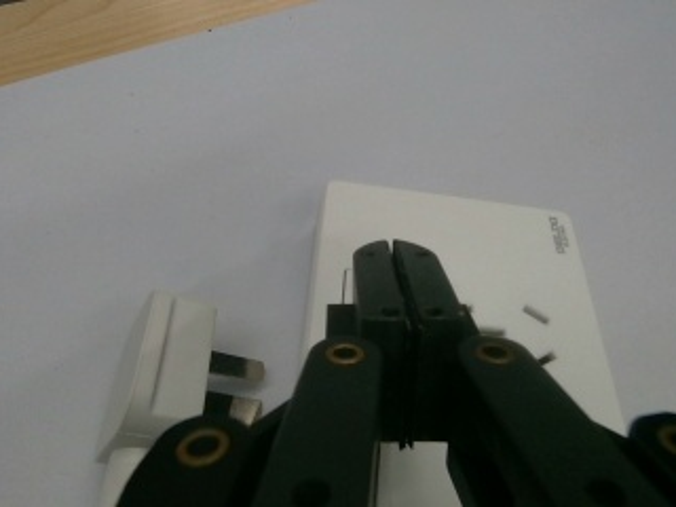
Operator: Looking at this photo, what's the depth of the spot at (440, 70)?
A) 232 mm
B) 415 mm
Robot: A
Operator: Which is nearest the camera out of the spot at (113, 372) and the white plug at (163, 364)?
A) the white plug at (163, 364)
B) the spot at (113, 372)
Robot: A
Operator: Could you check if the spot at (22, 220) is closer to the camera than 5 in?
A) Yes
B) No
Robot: B
